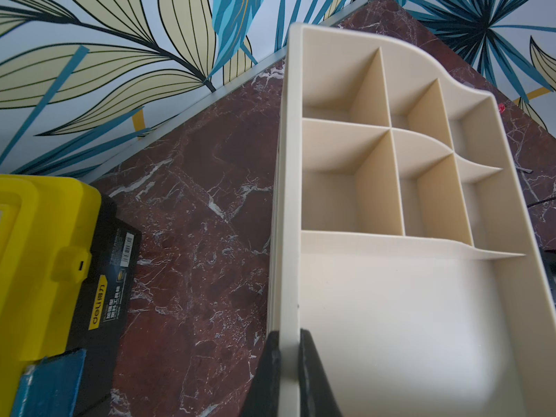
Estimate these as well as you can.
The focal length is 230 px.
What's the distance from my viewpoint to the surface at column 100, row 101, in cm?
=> 34.7 centimeters.
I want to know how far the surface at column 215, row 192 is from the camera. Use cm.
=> 40.0 centimeters.
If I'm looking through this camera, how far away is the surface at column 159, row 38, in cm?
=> 34.3 centimeters.
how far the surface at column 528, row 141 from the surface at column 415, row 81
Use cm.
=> 53.8 centimeters.
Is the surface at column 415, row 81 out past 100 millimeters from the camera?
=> Yes.
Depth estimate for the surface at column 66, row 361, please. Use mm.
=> 214 millimeters.
